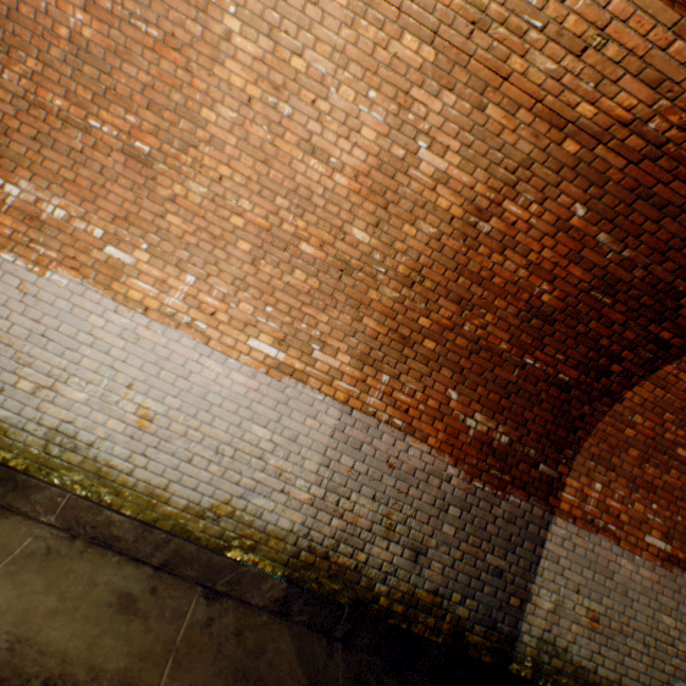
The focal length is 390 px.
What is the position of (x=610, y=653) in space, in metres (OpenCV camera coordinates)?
(2.83, 3.28, 4.00)

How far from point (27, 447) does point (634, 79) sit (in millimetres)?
5291

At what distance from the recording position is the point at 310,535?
3.57m

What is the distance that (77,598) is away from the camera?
101 inches

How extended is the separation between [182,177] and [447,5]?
265 centimetres

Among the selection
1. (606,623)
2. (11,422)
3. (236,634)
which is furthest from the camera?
(606,623)

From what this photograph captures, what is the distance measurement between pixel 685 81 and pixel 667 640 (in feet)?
17.8

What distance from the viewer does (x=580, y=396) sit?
14.5ft

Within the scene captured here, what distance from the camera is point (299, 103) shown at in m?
3.60

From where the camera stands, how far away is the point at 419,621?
3616 mm

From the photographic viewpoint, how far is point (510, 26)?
2695 mm

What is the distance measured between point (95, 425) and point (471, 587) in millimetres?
3851

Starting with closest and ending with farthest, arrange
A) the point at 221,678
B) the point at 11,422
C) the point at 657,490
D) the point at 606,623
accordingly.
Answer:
the point at 221,678 < the point at 11,422 < the point at 606,623 < the point at 657,490

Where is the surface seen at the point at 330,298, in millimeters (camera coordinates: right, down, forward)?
(-129, -459, 4086)

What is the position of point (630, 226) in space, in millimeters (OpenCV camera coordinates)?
(2661, -1073, 3605)

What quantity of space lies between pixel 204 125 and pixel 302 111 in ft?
3.11

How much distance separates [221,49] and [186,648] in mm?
4701

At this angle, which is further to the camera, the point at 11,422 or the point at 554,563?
the point at 554,563

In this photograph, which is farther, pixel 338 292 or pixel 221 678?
pixel 338 292

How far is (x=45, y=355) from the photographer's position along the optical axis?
11.2 feet

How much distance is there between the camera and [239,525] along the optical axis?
11.3 feet

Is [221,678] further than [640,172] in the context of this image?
No

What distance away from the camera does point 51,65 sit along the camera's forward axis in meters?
3.67
